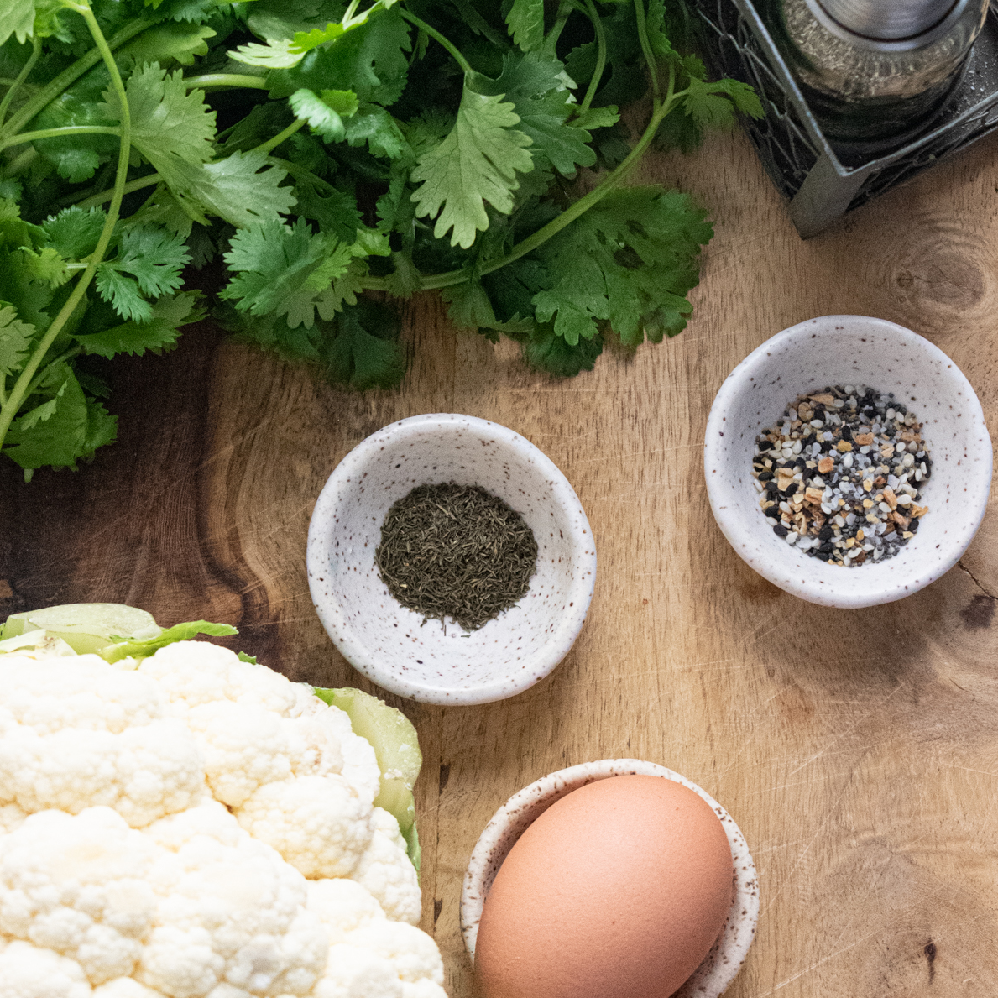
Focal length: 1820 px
How distant is the brown egg at x=603, y=910 from the small white speckled bowl at x=714, y=959?
around 3.8 centimeters
Estimate the distance between the camera and the brown egg at x=603, y=910.
around 34.2 centimeters
What is the depth value of the bowl of everything bagel seasoning at x=848, y=462?
around 39.0 centimeters
What's the range from the camera to the spot at pixel x=987, y=225?
around 39.3 centimeters
